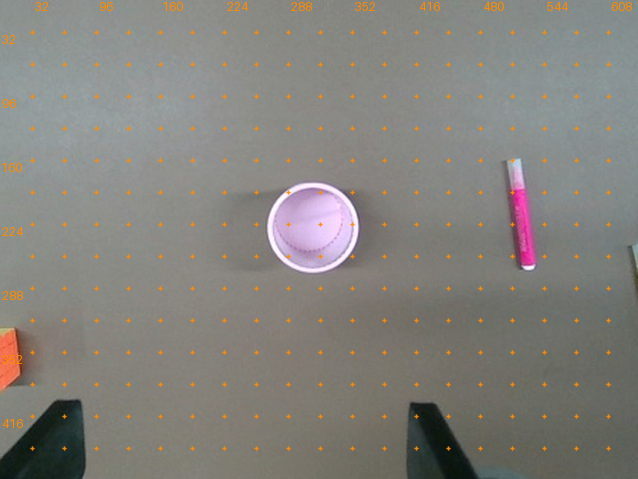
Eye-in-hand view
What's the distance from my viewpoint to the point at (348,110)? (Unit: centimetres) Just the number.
63.2
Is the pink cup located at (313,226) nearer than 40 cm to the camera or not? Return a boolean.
False
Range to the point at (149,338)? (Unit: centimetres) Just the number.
65.3
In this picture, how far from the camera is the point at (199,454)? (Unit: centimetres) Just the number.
67.8
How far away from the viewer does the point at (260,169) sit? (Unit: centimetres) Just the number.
63.4
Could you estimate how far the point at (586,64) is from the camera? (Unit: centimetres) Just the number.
64.4
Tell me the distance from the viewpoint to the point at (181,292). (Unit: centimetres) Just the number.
64.8
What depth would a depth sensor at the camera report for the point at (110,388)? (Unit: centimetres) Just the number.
65.8
